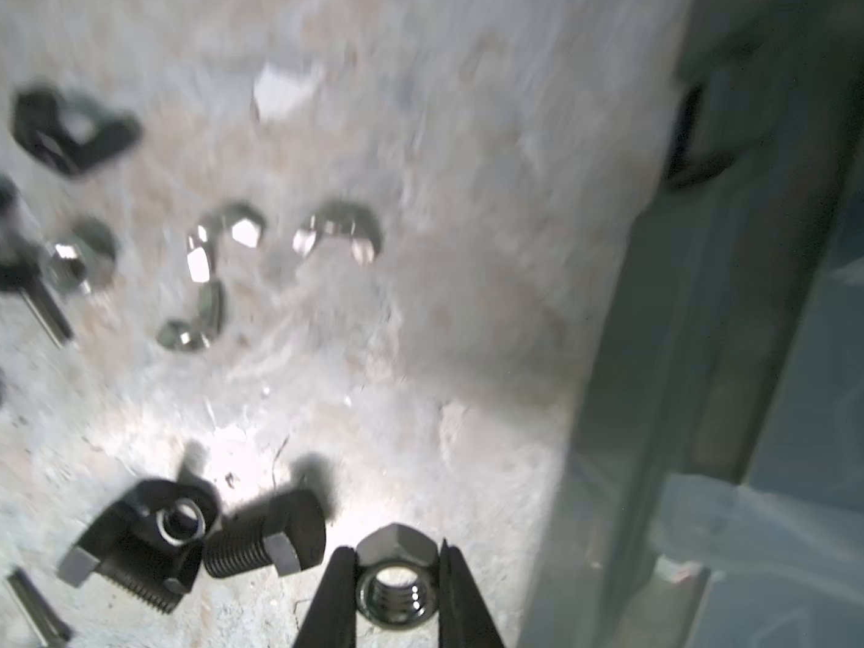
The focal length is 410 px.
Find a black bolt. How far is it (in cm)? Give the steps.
Position in the image: (282, 537)
Endpoints: (204, 561), (324, 521)
Span in the image = √((324 - 204)² + (561 - 521)²) = 126 px
Actual span ≈ 4.3 cm
Depth = focal length · actual span / span in the image = 410 · 4.3 / 126 = 14.0 cm
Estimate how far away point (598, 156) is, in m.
0.134
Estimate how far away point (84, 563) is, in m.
0.131
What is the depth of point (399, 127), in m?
0.133
